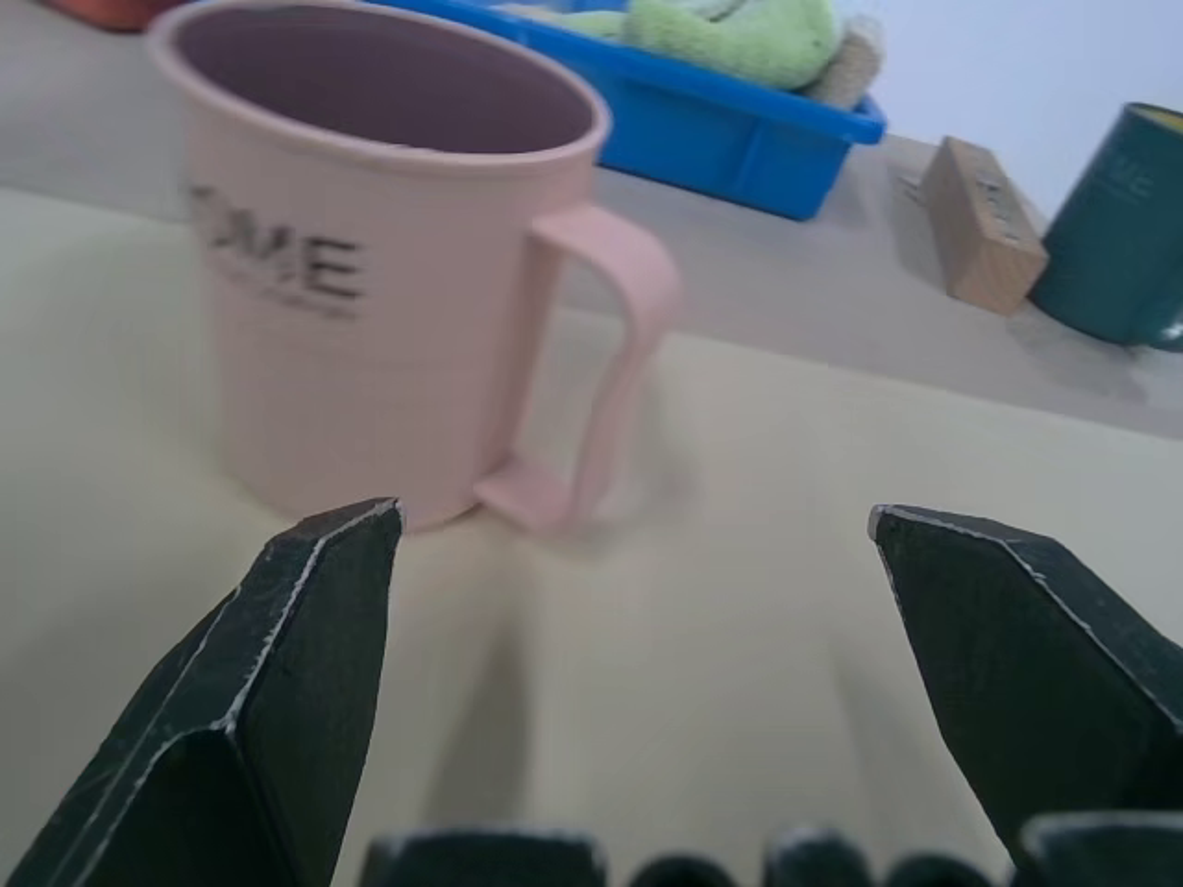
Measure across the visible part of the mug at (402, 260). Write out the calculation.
Physical size: about 8.1 cm
Edges: (208, 299), (620, 218)
Apparent size = sqrt((620 - 208)^2 + (299 - 218)^2) = 420 px
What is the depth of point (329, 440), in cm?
15.4
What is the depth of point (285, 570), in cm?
7.2
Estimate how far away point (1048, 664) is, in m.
0.068
